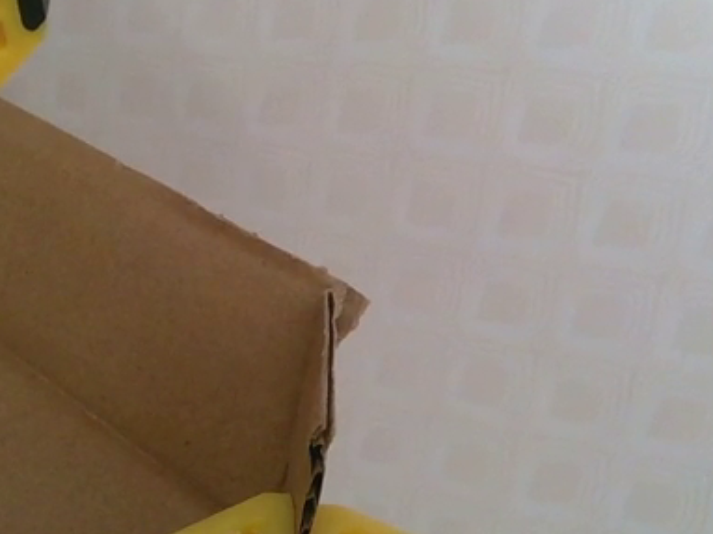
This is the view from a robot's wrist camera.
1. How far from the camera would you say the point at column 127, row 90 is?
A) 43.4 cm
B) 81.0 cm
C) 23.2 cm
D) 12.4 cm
A
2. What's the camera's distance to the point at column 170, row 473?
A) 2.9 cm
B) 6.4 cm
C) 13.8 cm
C
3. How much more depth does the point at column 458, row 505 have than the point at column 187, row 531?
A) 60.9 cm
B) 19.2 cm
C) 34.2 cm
C
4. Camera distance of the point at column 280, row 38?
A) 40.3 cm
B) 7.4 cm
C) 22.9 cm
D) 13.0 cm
A
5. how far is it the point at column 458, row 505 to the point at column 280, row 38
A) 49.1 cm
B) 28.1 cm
B
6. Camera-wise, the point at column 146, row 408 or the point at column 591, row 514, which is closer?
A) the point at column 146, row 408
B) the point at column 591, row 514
A
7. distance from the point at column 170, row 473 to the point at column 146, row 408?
1.3 cm
